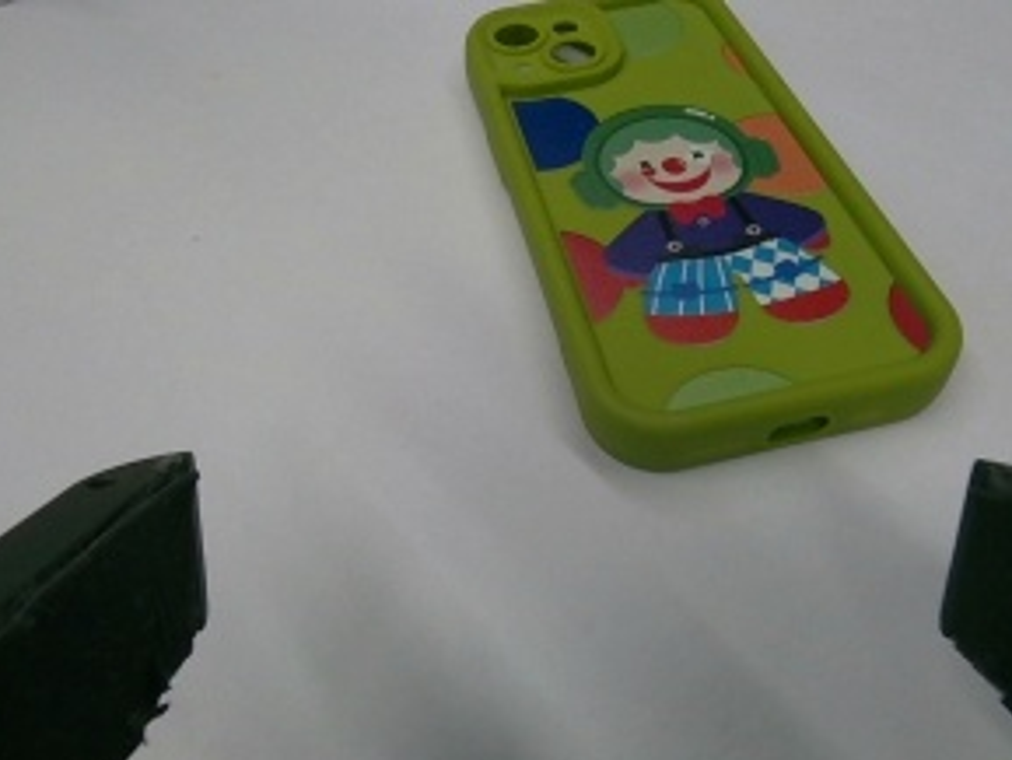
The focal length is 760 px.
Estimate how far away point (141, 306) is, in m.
0.182
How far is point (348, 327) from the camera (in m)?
0.172
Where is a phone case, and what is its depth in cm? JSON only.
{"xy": [758, 323], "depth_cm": 15.1}
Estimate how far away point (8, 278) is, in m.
0.192
